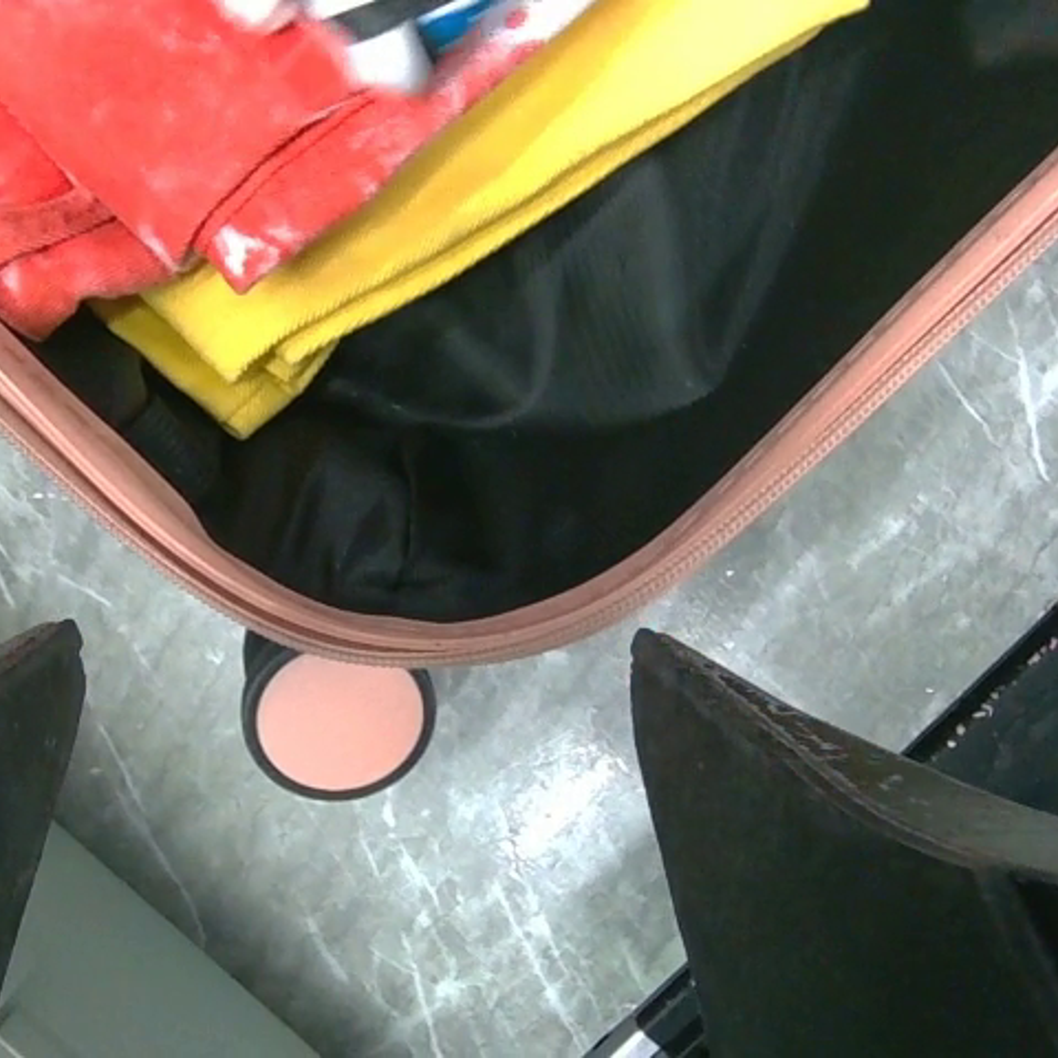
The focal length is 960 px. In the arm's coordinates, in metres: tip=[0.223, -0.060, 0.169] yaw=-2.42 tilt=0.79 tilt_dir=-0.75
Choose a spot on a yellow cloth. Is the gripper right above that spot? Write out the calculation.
Yellow cloth: at (649, 56)
Going straight down, the gripper lands at: (396, 579)
Offset right in the image ≈ 0.057 m
Offset up in the image ≈ 0.124 m
Image right, in the arm's axes = (cos(yaw), sin(yaw)) = (cos(-2.42), sin(-2.42)) = (-0.751, -0.661)
Image up, in the arm's axes = (-sin(yaw), cos(yaw)) = (0.661, -0.751)
Move = offset right × image right + offset up × image up = 0.057 × (-0.751, -0.661) + 0.124 × (0.661, -0.751) = (0.039, -0.131) m
New position = tip + move = (0.223, -0.060) + (0.039, -0.131) = (0.262, -0.191) m
Length of the move = √(0.039² + (-0.131)²) = 0.137 m
Lined up (within 0.02 m)? 0.137 ≥ 0.02, so no
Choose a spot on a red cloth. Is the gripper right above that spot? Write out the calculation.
Red cloth: at (102, 137)
Going straight down, the gripper lands at: (396, 579)
Offset right in the image ≈ -0.063 m
Offset up in the image ≈ 0.097 m
Image right, in the arm's axes = (cos(yaw), sin(yaw)) = (cos(-2.42), sin(-2.42)) = (-0.751, -0.661)
Image up, in the arm's axes = (-sin(yaw), cos(yaw)) = (0.661, -0.751)
Move = offset right × image right + offset up × image up = -0.063 × (-0.751, -0.661) + 0.097 × (0.661, -0.751) = (0.111, -0.031) m
New position = tip + move = (0.223, -0.060) + (0.111, -0.031) = (0.334, -0.091) m
Length of the move = √(0.111² + (-0.031)²) = 0.115 m
Lined up (within 0.02 m)? 0.115 ≥ 0.02, so no
